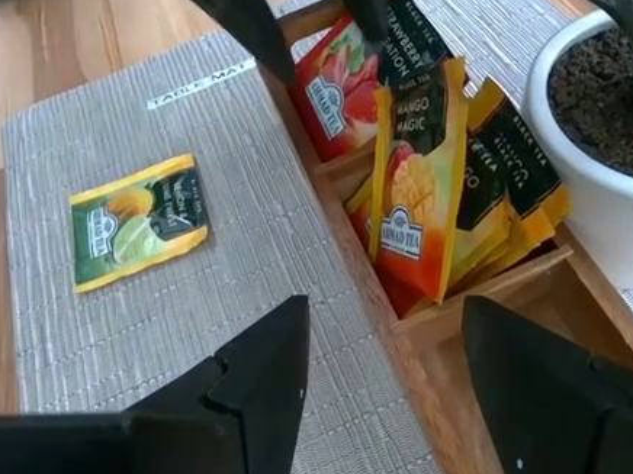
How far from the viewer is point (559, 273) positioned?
168 millimetres

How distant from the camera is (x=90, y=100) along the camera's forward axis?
331mm

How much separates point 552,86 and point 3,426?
0.188 meters

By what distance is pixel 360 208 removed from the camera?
19.9cm

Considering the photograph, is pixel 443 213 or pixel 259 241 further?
pixel 259 241

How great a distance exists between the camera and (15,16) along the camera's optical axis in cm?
40.5

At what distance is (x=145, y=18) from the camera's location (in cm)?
36.5

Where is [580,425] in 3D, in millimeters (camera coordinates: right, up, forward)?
(35, -25, 60)

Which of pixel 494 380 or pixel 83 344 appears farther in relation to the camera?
pixel 83 344

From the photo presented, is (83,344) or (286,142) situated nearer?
(83,344)

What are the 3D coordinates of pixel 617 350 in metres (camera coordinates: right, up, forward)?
(0.101, -0.038, 0.150)

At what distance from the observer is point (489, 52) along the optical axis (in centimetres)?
27.5

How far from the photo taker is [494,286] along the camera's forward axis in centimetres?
16.1

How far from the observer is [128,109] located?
0.319 metres

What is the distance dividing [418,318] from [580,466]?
0.330 feet

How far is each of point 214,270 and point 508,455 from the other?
0.613ft

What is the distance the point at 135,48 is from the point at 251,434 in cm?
35.3

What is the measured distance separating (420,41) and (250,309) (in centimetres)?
14.4

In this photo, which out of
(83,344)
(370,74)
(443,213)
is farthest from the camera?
(83,344)

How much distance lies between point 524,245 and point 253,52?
0.395 ft

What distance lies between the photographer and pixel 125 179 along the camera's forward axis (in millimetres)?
286

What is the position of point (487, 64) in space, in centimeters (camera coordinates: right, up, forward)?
(10.2, 10.3, 27.1)

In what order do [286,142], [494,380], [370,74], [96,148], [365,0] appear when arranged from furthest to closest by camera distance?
[96,148] > [286,142] > [370,74] > [365,0] > [494,380]
